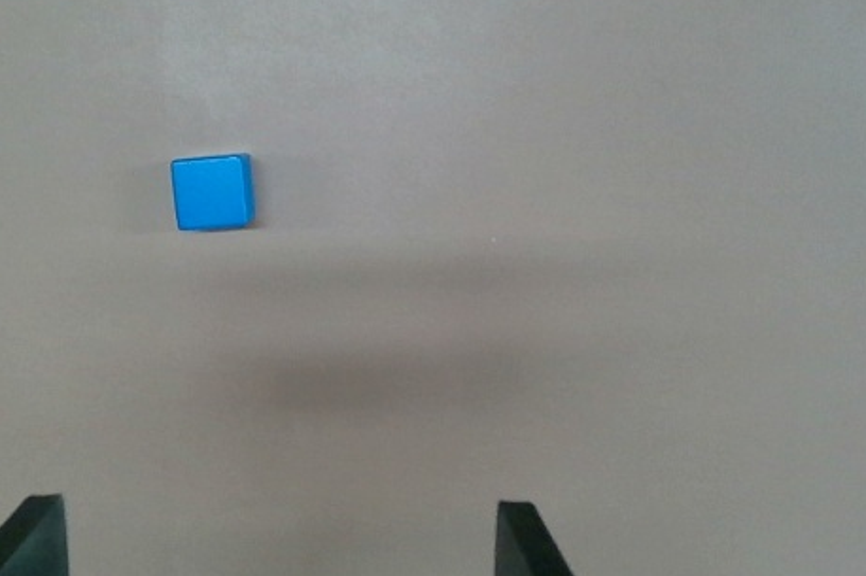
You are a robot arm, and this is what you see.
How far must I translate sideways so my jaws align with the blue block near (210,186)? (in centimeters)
Left 7.3 centimetres

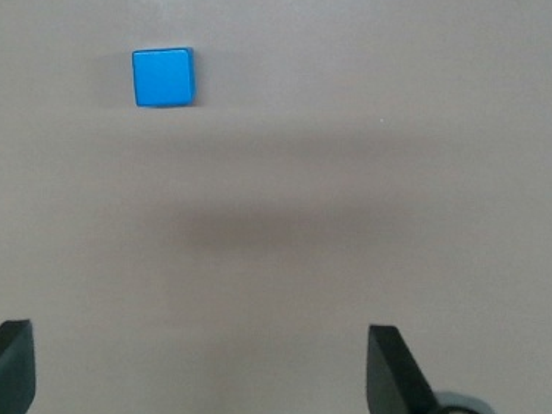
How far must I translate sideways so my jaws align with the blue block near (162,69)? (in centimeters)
Left 5.8 centimetres

